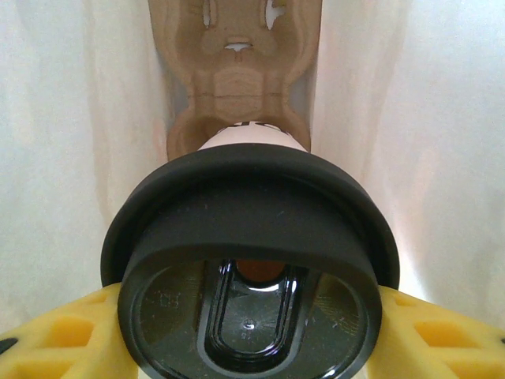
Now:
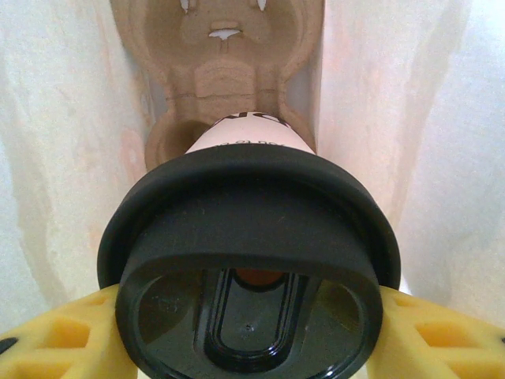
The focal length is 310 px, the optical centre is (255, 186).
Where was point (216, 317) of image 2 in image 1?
moved
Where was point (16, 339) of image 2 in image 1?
on the gripper
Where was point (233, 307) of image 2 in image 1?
moved
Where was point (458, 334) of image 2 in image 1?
on the gripper
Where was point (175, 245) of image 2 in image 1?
on the gripper
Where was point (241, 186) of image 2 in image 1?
moved
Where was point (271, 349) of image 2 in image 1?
moved
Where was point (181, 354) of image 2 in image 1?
on the gripper
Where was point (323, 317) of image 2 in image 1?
on the gripper
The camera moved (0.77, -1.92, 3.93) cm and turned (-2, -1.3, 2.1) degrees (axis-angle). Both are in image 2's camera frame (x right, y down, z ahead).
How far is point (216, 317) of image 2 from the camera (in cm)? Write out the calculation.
Same point in image 1: it moved, so can't triangulate
Depth by eye ≈ 7.9 cm
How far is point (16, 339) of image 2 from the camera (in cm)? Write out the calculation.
Same point in image 1: it moves with the camera, so can't triangulate
Depth by eye ≈ 6.2 cm
